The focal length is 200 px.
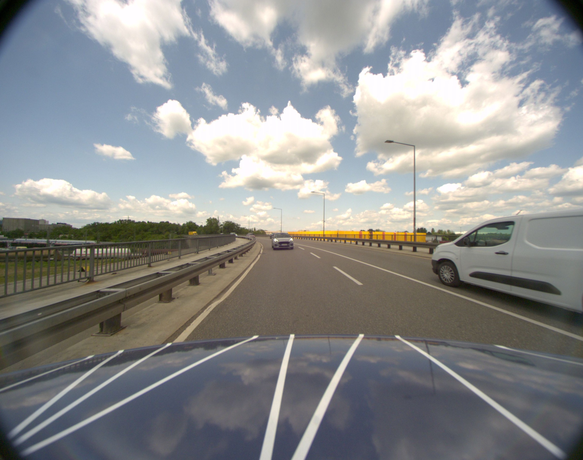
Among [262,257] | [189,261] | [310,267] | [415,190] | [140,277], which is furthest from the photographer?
[415,190]

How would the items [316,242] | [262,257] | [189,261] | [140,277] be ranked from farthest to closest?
1. [316,242]
2. [262,257]
3. [189,261]
4. [140,277]

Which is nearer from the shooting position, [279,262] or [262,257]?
[279,262]

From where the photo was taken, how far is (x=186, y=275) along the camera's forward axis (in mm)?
4512

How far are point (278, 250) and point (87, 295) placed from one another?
46.4 feet

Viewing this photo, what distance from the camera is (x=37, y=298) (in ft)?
15.0

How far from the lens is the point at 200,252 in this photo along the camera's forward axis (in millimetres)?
12896

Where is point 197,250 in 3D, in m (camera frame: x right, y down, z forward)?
(-5.80, 1.12, 12.44)

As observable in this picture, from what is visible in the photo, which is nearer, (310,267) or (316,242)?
(310,267)

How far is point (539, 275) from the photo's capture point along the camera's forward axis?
3.40m

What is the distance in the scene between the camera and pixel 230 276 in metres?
7.48

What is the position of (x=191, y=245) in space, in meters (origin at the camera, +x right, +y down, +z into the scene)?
(-5.73, 0.74, 11.65)

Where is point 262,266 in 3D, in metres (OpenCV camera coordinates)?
(-1.51, 1.69, 10.19)

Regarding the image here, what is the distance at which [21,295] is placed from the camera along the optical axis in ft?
15.7

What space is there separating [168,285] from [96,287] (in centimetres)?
348

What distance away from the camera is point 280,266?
9868 mm

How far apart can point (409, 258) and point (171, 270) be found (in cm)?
1176

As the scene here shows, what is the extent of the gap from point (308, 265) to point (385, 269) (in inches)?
136

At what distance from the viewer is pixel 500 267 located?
158 inches

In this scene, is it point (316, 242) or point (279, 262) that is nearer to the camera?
point (279, 262)

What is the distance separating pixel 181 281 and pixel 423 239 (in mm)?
16748

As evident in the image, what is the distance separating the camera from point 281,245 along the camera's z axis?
55.9 ft

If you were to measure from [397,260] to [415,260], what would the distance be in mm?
832
